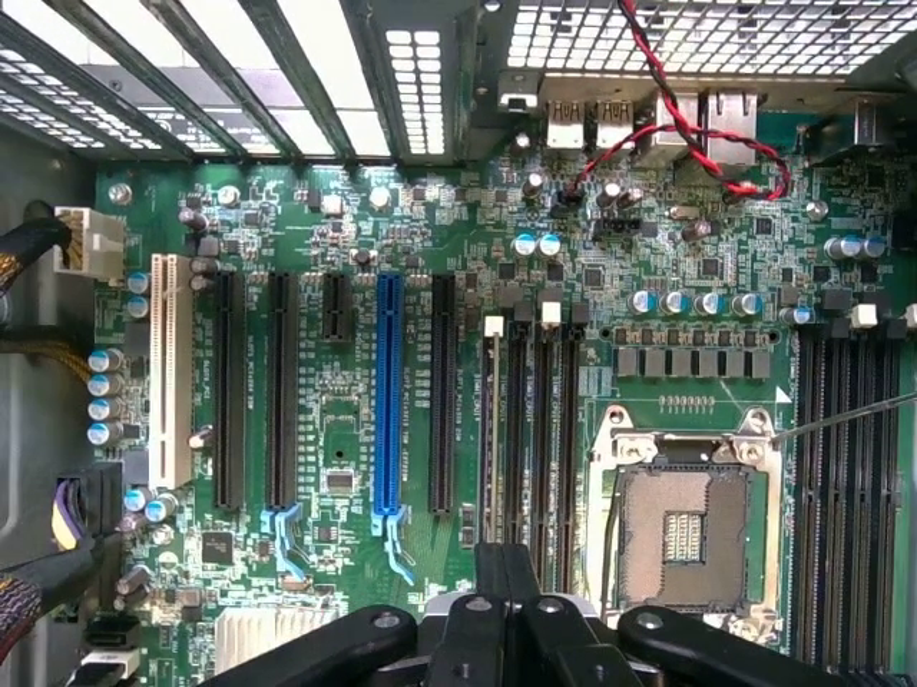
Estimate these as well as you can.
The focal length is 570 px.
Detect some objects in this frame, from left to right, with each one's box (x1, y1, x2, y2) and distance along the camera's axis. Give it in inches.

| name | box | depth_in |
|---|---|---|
| cylindrical capacitor | [86, 422, 123, 448] | 8.3 |
| cylindrical capacitor | [87, 396, 125, 422] | 8.2 |
| cylindrical capacitor | [87, 374, 125, 396] | 8.2 |
| cylindrical capacitor | [87, 348, 125, 372] | 8.3 |
| cylindrical capacitor | [116, 565, 152, 597] | 8.5 |
| cylindrical capacitor | [123, 487, 155, 512] | 8.3 |
| cylindrical capacitor | [126, 295, 150, 319] | 8.3 |
| cylindrical capacitor | [145, 494, 178, 524] | 8.3 |
| white PCI slot | [149, 253, 193, 489] | 8.0 |
| cylindrical capacitor | [178, 208, 208, 232] | 8.1 |
| black PCIe slot | [212, 273, 246, 510] | 8.4 |
| black PCIe slot | [265, 273, 298, 508] | 8.3 |
| black PCIe slot | [428, 275, 457, 514] | 8.3 |
| cylindrical capacitor | [513, 233, 537, 258] | 8.3 |
| cylindrical capacitor | [628, 291, 656, 315] | 8.3 |
| cylindrical capacitor | [659, 292, 688, 315] | 8.3 |
| cylindrical capacitor | [693, 293, 722, 316] | 8.4 |
| cylindrical capacitor | [731, 293, 762, 318] | 8.4 |
| cylindrical capacitor | [779, 306, 814, 326] | 8.4 |
| cylindrical capacitor | [824, 236, 863, 260] | 8.3 |

